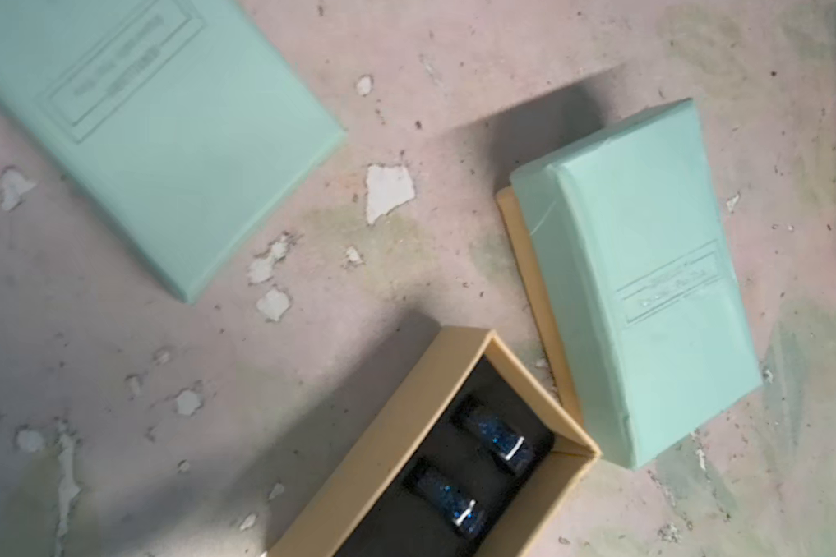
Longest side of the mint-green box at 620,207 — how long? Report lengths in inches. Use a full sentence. Measured end to end, the mint-green box at 620,207 is approximately 3.1 inches.
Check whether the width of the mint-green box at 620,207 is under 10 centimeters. yes
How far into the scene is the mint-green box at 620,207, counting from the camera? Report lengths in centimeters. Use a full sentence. In this image, the depth of the mint-green box at 620,207 is roughly 13.6 centimeters.
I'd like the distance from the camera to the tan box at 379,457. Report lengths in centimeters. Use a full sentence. The camera sees the tan box at 379,457 at a depth of 13.4 centimeters.
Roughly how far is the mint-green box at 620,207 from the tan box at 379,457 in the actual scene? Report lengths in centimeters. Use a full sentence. The segment joining the mint-green box at 620,207 and the tan box at 379,457 has a length of 8.2 centimeters.
